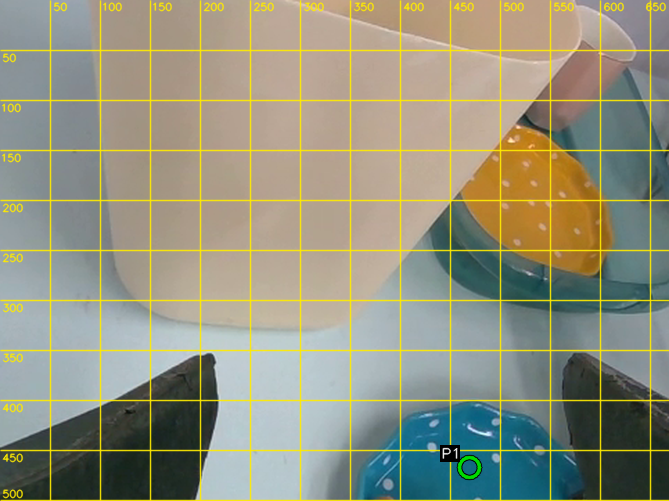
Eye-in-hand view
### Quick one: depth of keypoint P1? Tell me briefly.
Depth: 0.419m.

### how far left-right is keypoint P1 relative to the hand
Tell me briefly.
About 0.055m to the right, I think.

